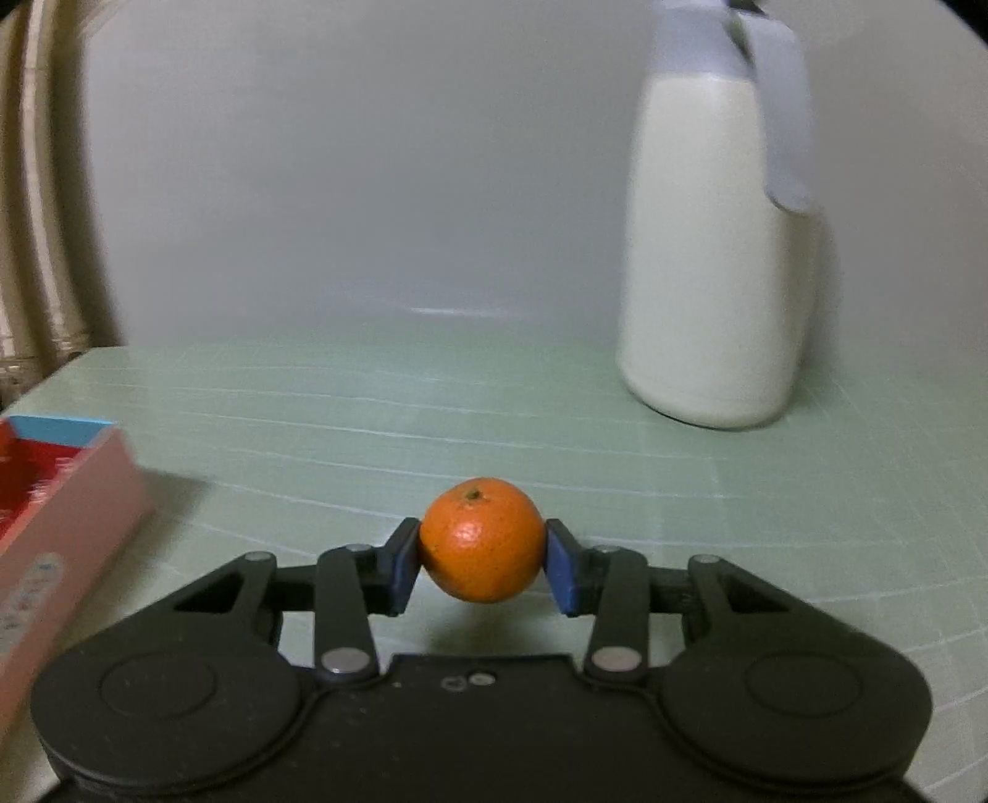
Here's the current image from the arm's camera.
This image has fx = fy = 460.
> After a horizontal flip (left swapped with right), which half of the image would the grey handle be in, left or right?
left
> Looking at this photo, which side of the orange at (481, 533) holds the grey handle, left or right?
right
> Treating the picture as a map oriented with south at the top, which is further south: the grey handle or the orange at (481, 533)?
the grey handle
> Scanning this photo from top to bottom, which do you reach first, the grey handle or the orange at (481, 533)?
the grey handle
